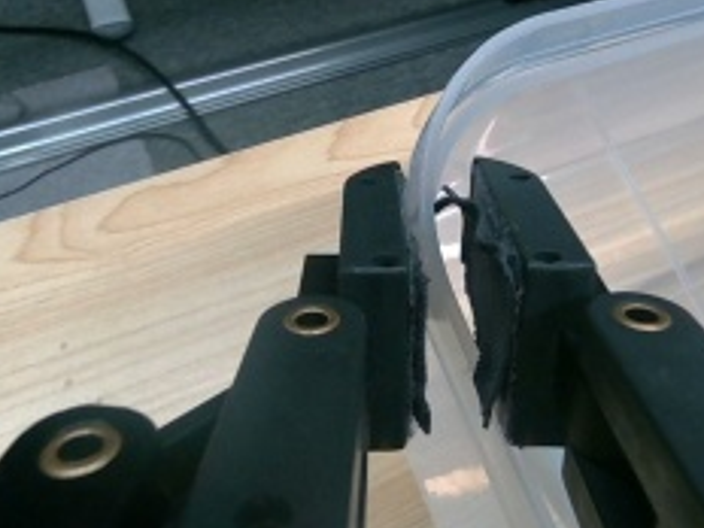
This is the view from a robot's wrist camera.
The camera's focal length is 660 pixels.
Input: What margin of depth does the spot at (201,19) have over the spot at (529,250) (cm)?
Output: 113.2
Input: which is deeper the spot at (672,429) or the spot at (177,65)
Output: spot at (177,65)
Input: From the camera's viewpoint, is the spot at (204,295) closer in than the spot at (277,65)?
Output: yes
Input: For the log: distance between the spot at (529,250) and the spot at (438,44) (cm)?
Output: 121.9
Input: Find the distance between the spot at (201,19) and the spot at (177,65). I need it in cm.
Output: 12.3
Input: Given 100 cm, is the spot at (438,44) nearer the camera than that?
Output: no
